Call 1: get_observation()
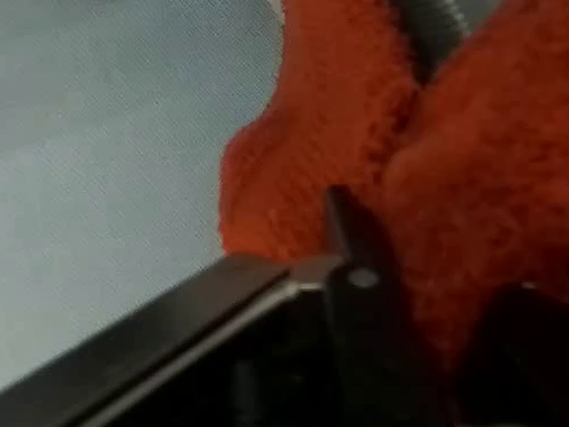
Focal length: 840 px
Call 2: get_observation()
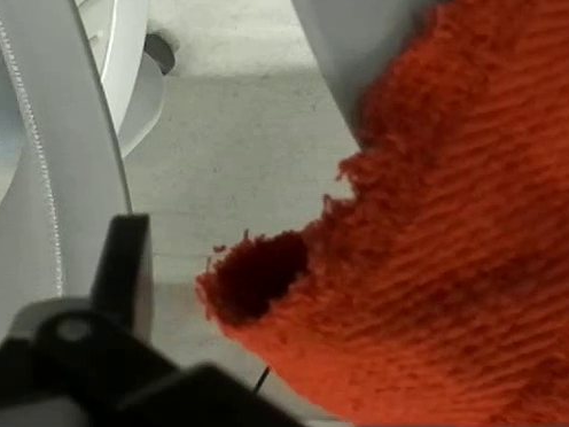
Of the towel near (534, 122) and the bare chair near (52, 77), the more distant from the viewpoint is the bare chair.
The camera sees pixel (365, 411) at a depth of 20.0cm.
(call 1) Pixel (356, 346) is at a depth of 10.2cm.
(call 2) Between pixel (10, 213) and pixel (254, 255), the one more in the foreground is pixel (254, 255).
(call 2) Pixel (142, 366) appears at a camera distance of 10.0cm.
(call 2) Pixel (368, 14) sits 17.0cm from the camera.
